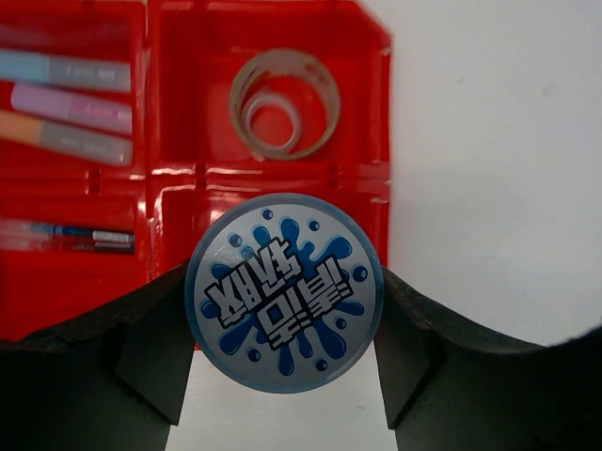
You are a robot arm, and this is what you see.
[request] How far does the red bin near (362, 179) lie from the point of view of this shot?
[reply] 0.275 m
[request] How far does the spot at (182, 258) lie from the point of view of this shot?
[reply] 0.277 m
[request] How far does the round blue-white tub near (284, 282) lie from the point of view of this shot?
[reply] 0.111 m
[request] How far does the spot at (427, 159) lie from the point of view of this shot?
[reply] 0.337 m
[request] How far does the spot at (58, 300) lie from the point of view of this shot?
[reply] 0.323 m
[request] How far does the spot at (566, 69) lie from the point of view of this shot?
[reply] 0.339 m
